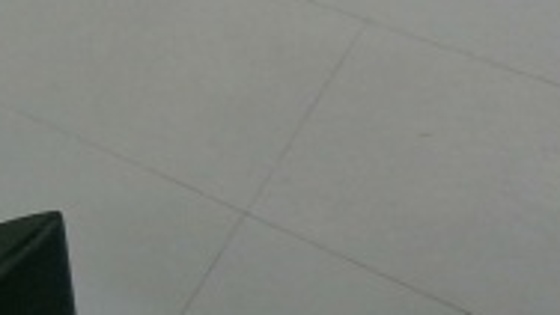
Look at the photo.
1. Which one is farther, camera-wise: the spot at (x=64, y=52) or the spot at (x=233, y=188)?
The spot at (x=64, y=52).
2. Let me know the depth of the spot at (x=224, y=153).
Roughly 230 mm.
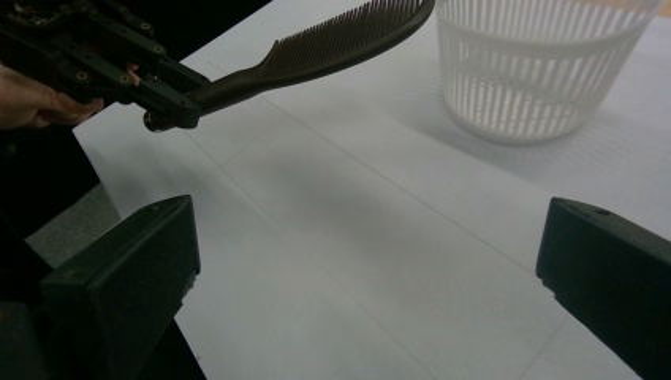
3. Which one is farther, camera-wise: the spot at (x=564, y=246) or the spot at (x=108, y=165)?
The spot at (x=108, y=165).
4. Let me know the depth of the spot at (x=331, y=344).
Roughly 228 mm.
